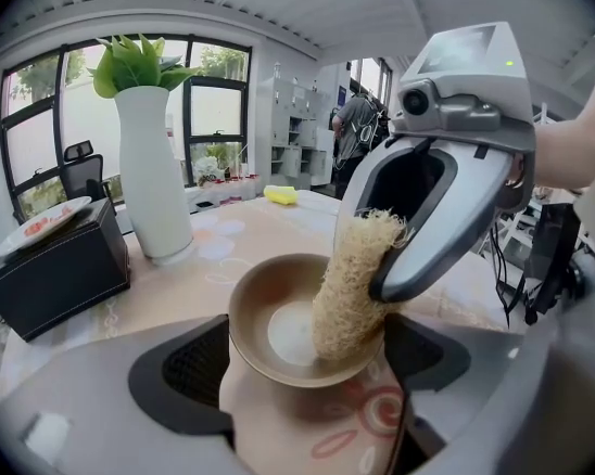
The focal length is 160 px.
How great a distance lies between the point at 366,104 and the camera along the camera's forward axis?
102.1 centimetres

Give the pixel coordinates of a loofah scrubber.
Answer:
(351,286)

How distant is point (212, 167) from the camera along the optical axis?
6.981ft

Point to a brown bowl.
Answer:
[276,335]

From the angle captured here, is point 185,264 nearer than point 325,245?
Yes

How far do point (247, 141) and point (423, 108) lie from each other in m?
2.920

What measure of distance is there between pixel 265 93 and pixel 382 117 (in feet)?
5.425

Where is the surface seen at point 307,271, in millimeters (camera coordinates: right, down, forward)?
(10, 34, 159)

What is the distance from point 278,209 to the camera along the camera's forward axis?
0.393 metres

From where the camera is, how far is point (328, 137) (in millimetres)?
2520

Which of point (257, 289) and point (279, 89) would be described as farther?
point (279, 89)

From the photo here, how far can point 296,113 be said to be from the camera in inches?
81.02

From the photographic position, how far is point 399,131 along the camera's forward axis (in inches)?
4.44

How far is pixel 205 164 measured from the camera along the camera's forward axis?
81.91 inches

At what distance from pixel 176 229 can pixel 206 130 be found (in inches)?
101.94

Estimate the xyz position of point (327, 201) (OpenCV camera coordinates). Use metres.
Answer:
(0.090, -0.111, 0.483)

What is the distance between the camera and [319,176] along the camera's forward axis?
2.839 m

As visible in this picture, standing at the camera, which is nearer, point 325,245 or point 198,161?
point 325,245

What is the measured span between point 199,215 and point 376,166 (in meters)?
0.373
